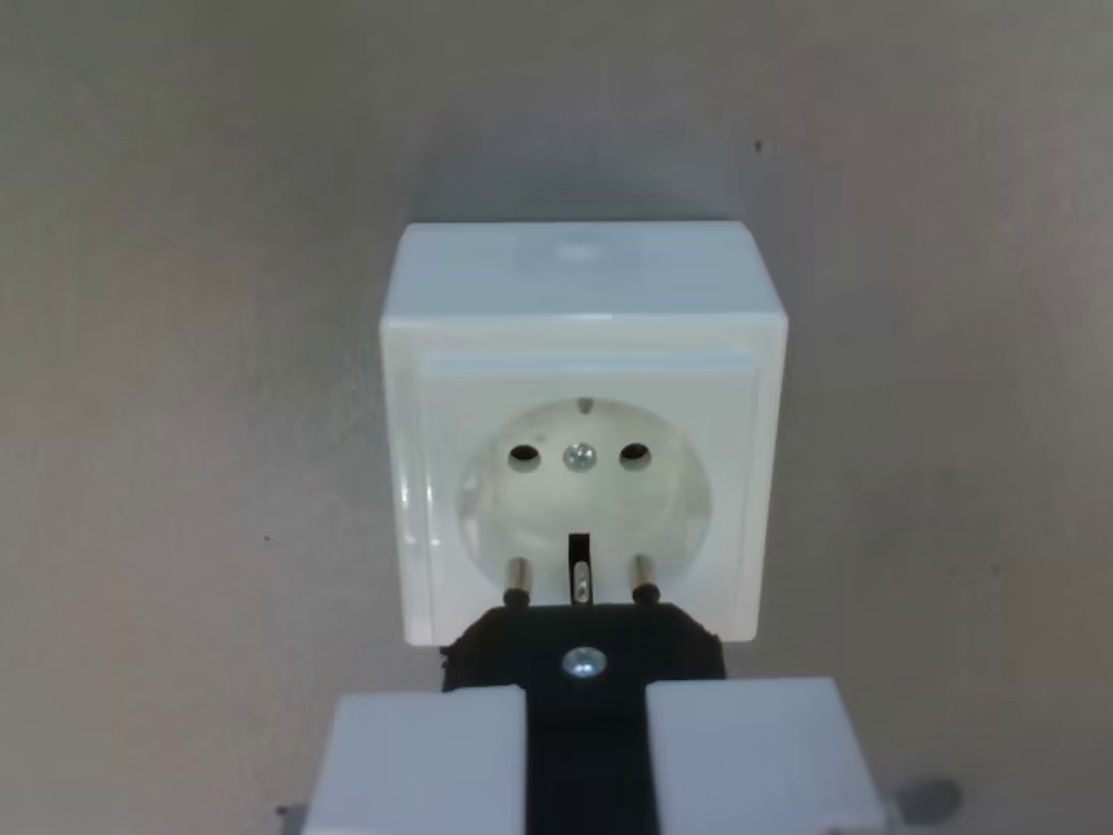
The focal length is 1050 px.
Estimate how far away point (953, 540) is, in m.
0.220
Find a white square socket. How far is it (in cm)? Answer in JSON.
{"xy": [581, 373], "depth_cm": 14.0}
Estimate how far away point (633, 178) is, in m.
0.185
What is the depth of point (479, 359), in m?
0.140
